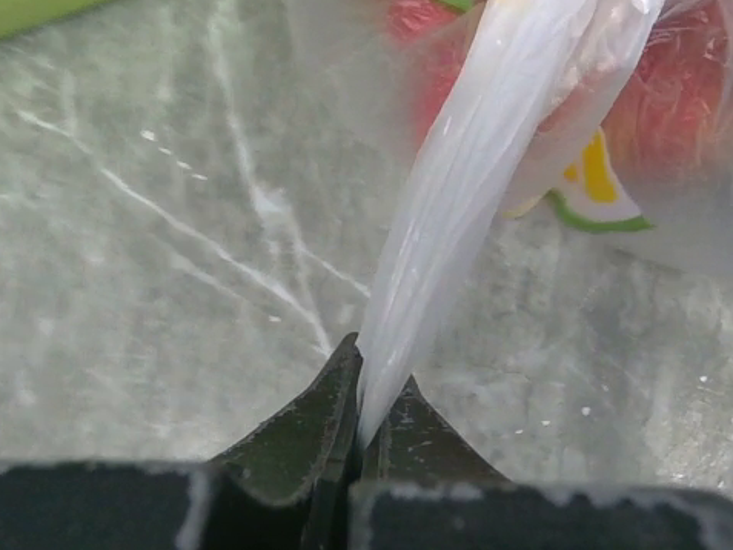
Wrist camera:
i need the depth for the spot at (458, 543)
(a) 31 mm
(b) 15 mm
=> a
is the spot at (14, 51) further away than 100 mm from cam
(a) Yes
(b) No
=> a
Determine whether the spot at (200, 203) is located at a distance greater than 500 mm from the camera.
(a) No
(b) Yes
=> a
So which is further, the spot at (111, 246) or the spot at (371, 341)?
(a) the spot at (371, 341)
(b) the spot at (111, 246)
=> b
